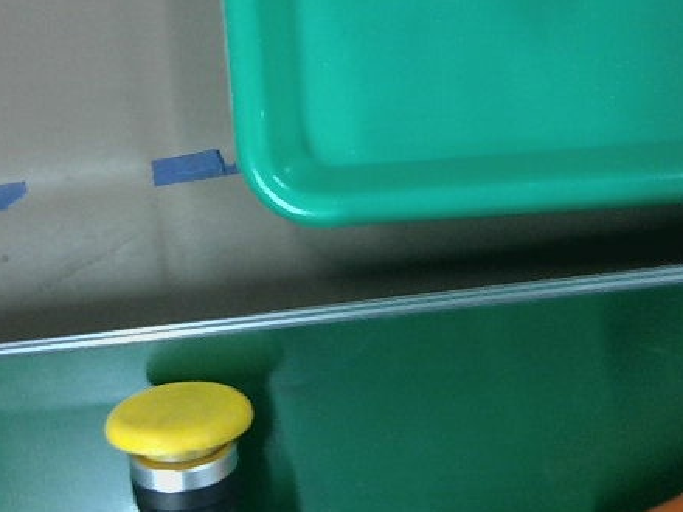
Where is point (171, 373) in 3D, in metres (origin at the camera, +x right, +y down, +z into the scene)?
(-0.050, 0.034, 0.208)

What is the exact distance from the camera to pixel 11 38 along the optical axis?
269 mm

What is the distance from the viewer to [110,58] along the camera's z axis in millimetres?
268

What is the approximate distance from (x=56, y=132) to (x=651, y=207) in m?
0.221

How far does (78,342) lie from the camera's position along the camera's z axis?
0.209 m

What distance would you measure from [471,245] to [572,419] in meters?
0.083

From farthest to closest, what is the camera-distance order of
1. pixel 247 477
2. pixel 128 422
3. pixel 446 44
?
pixel 446 44, pixel 247 477, pixel 128 422

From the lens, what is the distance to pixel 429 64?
264mm

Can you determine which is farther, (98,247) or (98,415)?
(98,247)

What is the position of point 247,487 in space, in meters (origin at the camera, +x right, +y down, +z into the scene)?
(-0.028, 0.069, 0.210)

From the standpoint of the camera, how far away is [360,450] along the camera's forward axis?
0.209 meters

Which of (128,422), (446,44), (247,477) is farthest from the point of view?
(446,44)

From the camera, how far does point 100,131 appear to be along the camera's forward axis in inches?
10.65

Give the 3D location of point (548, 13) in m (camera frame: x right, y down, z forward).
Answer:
(0.072, -0.085, 0.261)

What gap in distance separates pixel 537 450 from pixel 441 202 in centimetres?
8.4

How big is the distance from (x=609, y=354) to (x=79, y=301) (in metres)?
0.190

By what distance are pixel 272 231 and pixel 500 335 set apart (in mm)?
102

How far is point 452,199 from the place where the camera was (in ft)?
0.796

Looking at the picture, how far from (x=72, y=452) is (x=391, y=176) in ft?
0.457

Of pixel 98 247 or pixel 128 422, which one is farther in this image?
pixel 98 247

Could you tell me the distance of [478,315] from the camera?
205mm

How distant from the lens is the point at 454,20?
10.32 inches

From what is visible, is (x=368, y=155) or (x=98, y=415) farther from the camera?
(x=368, y=155)
